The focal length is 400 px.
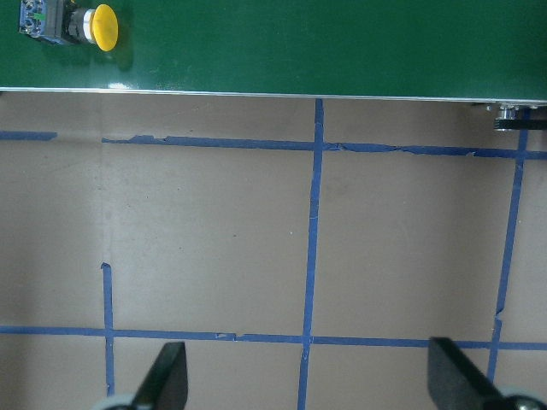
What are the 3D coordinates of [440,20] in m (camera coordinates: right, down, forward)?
(0.155, -0.173, 0.373)

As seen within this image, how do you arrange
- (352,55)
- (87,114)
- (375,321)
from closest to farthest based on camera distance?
(352,55) < (87,114) < (375,321)

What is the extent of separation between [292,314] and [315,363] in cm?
7.1

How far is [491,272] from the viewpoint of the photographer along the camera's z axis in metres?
0.484

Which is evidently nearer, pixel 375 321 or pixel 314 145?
pixel 314 145

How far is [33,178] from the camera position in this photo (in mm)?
462

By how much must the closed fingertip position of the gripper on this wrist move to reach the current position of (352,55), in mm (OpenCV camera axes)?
(61, -199, 216)

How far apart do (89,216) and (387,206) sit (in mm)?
353

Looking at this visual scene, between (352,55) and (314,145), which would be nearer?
(352,55)

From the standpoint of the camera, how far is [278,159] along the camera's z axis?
461mm

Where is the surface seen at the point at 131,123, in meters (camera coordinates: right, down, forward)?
(-0.164, -0.093, 0.453)

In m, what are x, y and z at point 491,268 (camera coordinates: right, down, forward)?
(0.264, 0.078, 0.483)

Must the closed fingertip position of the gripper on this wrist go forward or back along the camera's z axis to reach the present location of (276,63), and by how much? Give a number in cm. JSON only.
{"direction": "forward", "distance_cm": 21.7}

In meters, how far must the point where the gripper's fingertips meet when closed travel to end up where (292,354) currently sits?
0.364

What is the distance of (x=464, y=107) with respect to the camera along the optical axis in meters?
0.453

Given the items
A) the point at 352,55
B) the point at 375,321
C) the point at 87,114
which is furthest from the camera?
the point at 375,321

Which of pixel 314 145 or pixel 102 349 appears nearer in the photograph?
pixel 314 145

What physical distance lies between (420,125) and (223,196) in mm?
242

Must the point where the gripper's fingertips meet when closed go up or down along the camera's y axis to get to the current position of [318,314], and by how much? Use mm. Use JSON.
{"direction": "down", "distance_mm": 78}

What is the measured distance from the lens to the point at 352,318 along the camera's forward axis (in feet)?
1.615

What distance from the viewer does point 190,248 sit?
0.477 m

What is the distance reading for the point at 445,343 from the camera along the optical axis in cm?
13.6

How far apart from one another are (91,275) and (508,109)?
1.660 feet

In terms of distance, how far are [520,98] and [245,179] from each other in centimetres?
29.3

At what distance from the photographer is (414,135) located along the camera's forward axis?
1.502 feet

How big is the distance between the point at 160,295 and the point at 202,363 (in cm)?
10.3

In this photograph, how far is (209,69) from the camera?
14.86 inches
